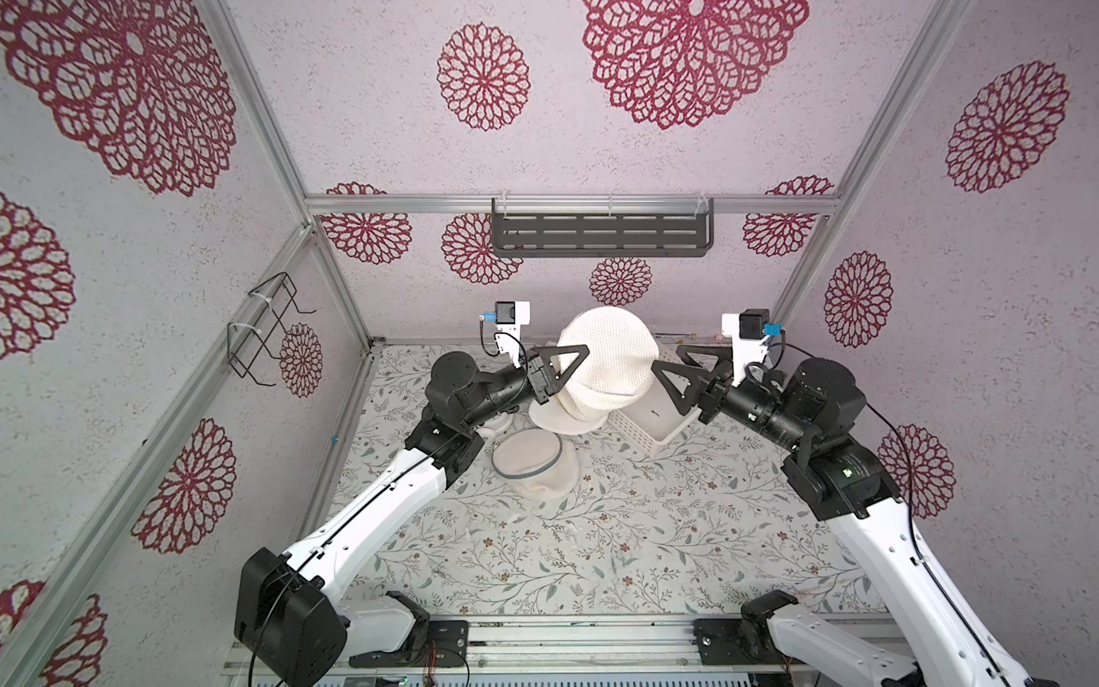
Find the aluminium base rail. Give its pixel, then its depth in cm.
(629, 646), 76.4 cm
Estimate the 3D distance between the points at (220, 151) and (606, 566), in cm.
102.1
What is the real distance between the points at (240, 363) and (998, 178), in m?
1.235
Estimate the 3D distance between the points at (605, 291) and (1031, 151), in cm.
78.6
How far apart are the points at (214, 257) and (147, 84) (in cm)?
23.9
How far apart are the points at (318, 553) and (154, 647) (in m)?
0.434
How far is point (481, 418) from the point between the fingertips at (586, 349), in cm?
18.2
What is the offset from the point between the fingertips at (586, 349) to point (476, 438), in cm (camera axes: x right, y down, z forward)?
-15.0, 12.2, -6.4
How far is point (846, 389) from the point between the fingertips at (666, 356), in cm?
22.2
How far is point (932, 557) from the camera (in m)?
0.417
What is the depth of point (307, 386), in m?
1.002
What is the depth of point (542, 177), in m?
0.932
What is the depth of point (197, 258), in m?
0.678
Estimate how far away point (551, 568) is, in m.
0.842
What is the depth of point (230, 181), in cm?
74.8
